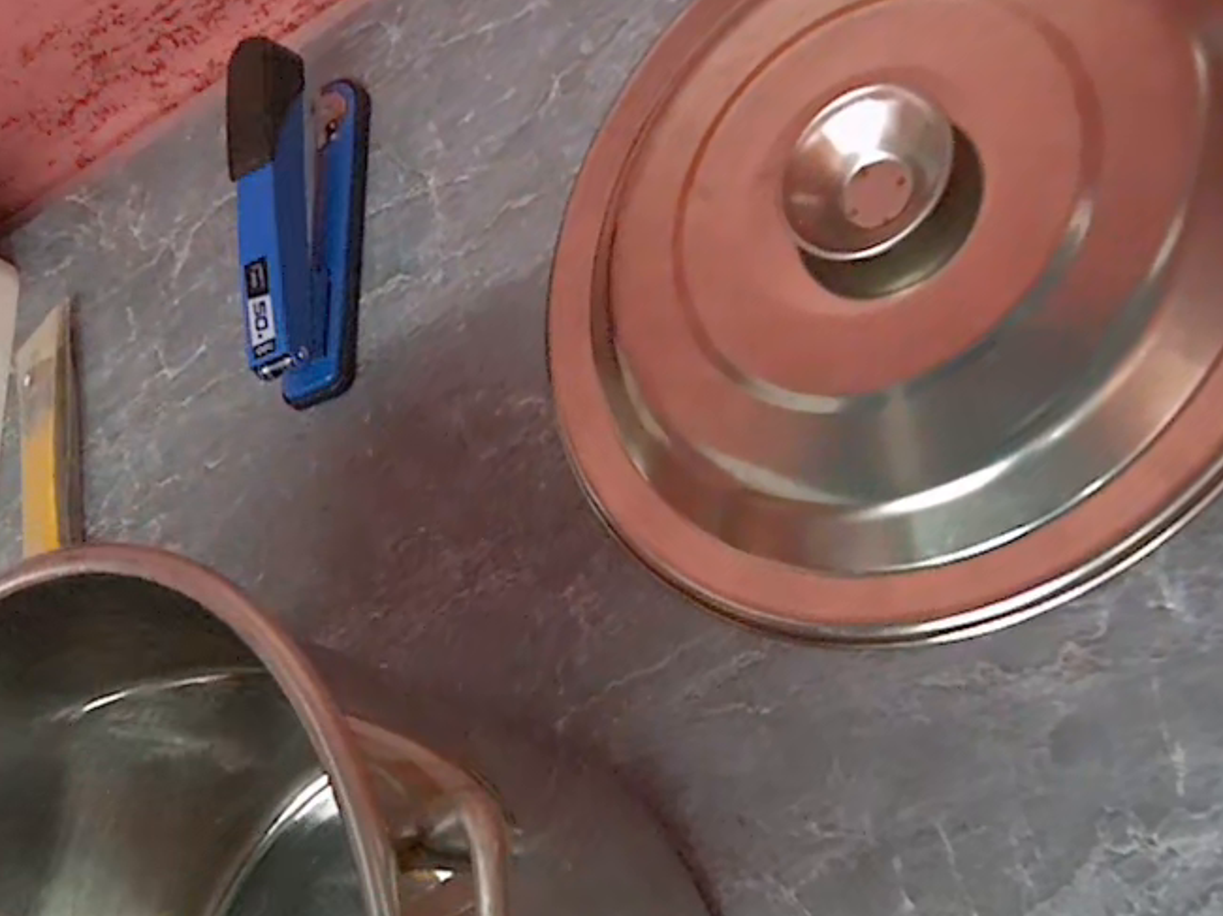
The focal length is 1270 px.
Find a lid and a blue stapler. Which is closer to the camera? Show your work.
Lid: pixel (971, 192), depth ~ 38.3 cm
Blue stapler: pixel (294, 130), depth ~ 55.6 cm
Comparison: 38.3 < 55.6
Closer to the camera: lid
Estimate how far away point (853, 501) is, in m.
0.385
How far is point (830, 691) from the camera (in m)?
0.381
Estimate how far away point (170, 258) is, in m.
0.651
